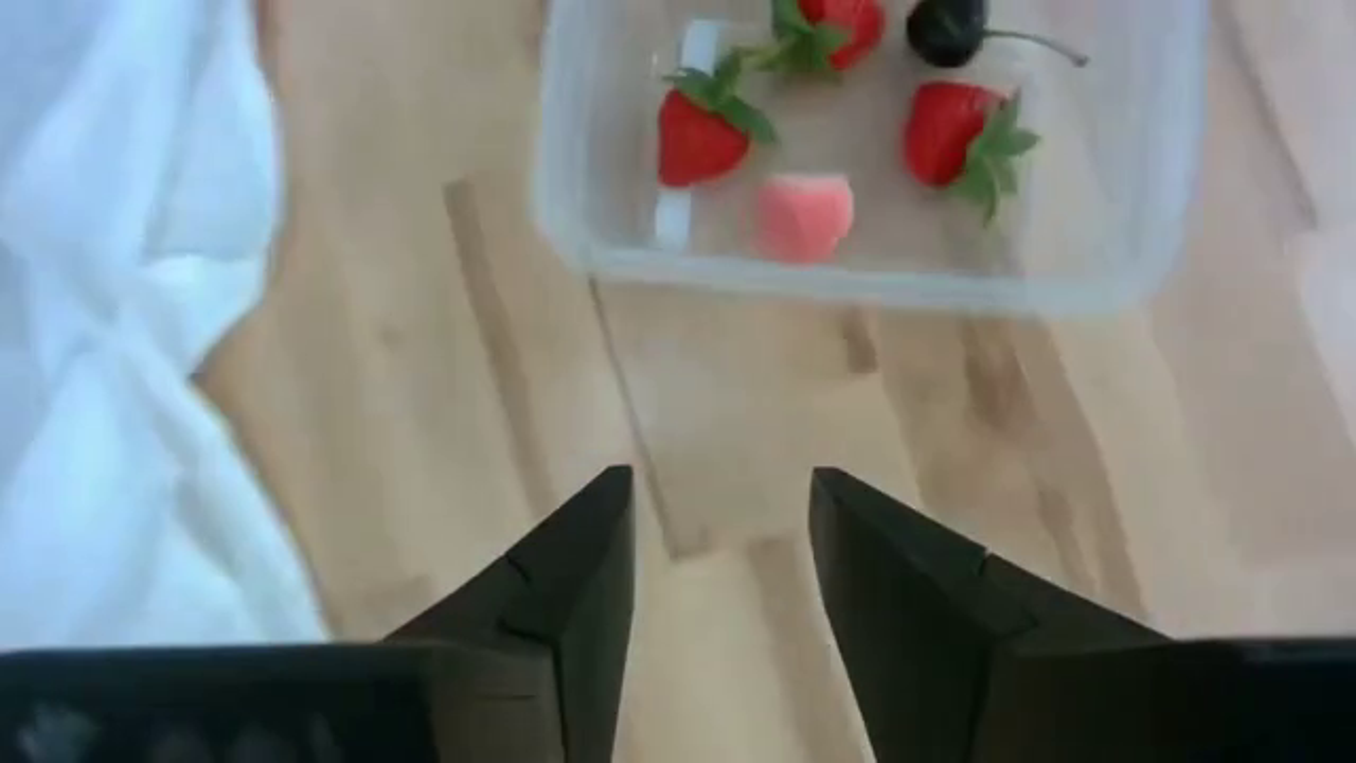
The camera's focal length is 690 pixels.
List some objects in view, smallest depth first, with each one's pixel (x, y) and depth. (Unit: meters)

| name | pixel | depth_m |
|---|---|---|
| red strawberry | [706, 130] | 0.217 |
| red strawberry | [962, 138] | 0.218 |
| pink foam piece | [799, 219] | 0.218 |
| clear plastic container | [1098, 217] | 0.229 |
| white cloth | [140, 189] | 0.261 |

